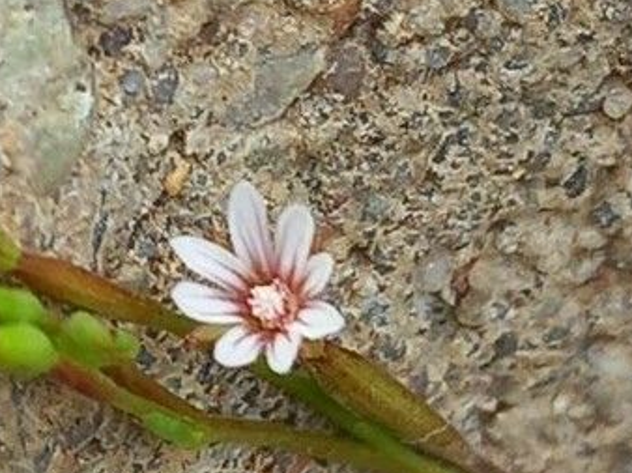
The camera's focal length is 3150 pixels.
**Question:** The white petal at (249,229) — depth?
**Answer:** 18.2 centimetres

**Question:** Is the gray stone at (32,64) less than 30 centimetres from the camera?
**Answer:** yes

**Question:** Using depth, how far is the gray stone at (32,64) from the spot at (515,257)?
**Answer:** 3.7 centimetres

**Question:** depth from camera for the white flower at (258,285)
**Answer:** 18.0 centimetres

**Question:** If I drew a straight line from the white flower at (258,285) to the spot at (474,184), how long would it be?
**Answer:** 1.9 centimetres

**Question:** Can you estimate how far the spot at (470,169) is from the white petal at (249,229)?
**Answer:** 1.8 centimetres

